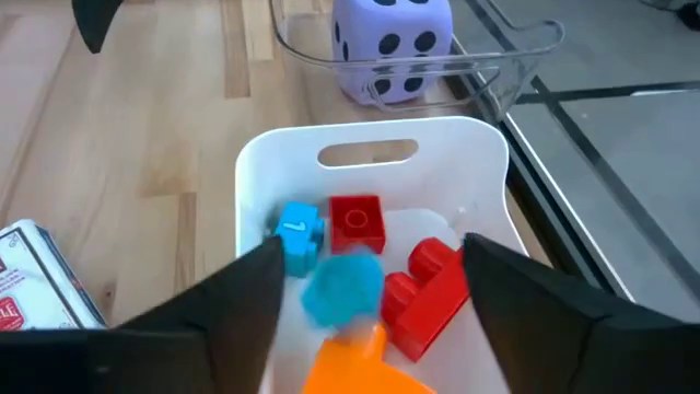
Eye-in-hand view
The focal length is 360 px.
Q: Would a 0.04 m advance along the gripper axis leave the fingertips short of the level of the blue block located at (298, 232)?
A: Yes.
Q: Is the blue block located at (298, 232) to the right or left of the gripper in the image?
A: Left.
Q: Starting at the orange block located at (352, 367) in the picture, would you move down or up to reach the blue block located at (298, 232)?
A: Up.
